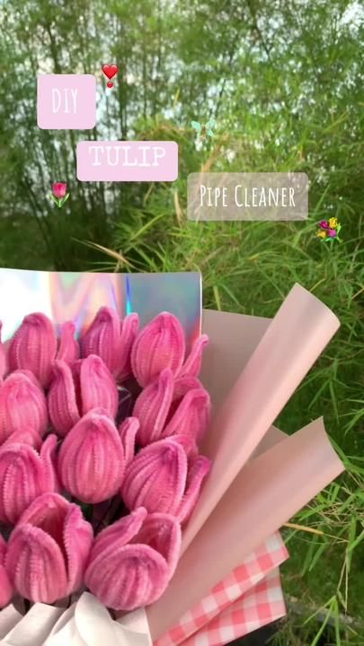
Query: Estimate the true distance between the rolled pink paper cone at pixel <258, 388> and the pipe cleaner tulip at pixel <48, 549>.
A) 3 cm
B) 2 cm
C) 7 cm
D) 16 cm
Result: D
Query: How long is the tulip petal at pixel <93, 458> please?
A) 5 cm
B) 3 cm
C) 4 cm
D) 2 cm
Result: A
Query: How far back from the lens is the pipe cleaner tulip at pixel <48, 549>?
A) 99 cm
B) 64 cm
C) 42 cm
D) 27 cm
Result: B
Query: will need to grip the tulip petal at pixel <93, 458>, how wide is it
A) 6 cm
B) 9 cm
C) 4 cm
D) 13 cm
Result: C
